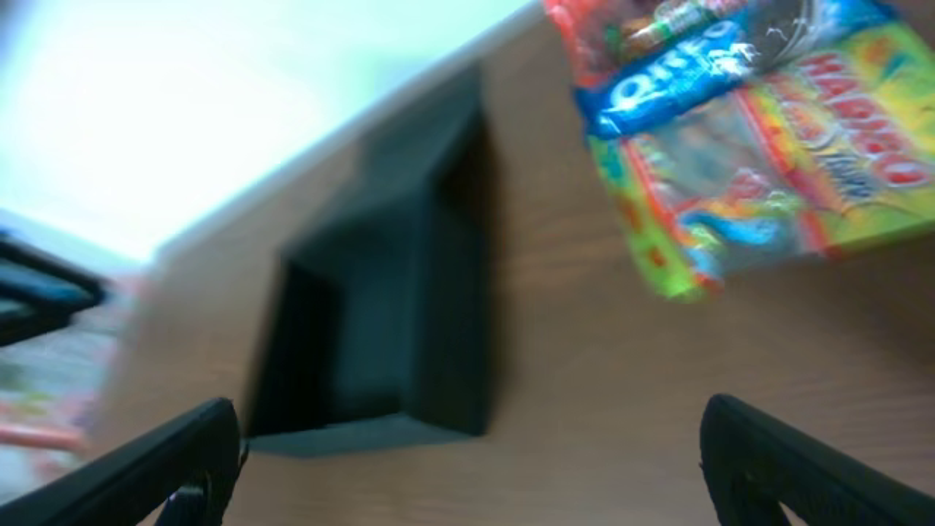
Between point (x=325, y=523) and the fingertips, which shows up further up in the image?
The fingertips.
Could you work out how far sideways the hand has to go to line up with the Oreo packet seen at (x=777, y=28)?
Right: 7.3 inches.
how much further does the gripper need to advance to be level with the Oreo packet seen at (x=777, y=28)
9.6 inches.
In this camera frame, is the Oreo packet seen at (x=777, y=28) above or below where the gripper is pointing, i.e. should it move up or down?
Up.
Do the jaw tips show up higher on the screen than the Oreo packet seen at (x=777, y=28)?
No.
